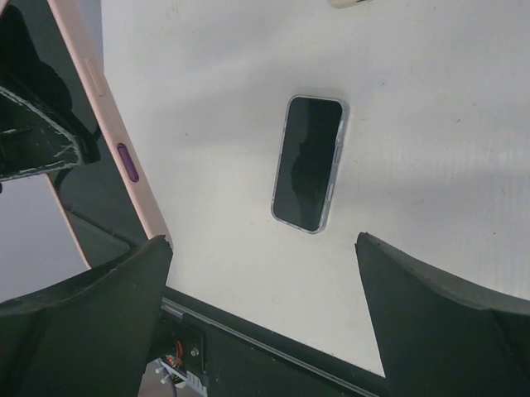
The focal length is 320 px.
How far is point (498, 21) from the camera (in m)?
0.249
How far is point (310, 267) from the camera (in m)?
0.382
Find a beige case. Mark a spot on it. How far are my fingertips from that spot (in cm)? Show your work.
Where the fingertips would meet: at (262, 241), depth: about 14.9 cm
Beige case: at (70, 22), depth: about 14.0 cm
Forward = object depth - fingertip depth = 14.0 - 14.9 = -0.9 cm
Right of the fingertips: about -8.4 cm
Down from the fingertips: about -9.7 cm
Distance = sqrt(forward^2 + right^2 + down^2) = sqrt((-0.9)^2 + (-8.4)^2 + (-9.7)^2) = 12.9 cm
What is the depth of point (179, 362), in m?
0.569
